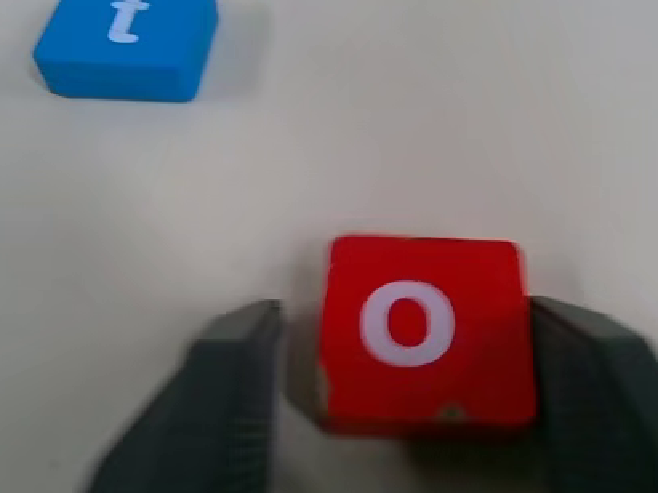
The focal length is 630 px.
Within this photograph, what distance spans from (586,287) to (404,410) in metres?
0.044

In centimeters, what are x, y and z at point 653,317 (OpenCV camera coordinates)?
(5.5, 1.2, 10.3)

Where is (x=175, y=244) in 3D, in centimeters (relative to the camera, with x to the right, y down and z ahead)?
(-2.8, 0.0, 11.7)

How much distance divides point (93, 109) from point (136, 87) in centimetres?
1.1

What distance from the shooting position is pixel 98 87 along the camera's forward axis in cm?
13.4

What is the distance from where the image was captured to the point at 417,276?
3.89 inches

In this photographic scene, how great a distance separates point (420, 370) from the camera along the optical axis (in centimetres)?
8.9

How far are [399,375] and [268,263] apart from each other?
36 mm

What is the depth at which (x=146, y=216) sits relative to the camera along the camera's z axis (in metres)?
0.121

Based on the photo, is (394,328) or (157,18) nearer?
(394,328)

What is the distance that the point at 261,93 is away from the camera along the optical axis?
0.138 meters

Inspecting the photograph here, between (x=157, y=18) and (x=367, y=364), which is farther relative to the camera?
(x=157, y=18)

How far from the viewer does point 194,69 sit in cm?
13.6

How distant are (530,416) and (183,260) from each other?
0.065 m

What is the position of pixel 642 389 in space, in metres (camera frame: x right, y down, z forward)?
(0.036, 0.017, 0.070)

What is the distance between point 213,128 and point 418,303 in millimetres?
62

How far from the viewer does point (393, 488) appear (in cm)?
9.0

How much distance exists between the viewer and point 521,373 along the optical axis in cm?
9.2

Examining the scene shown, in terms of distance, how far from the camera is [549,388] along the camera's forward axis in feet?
0.301

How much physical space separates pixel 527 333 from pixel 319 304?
0.035 metres

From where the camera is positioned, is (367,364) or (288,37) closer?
(367,364)
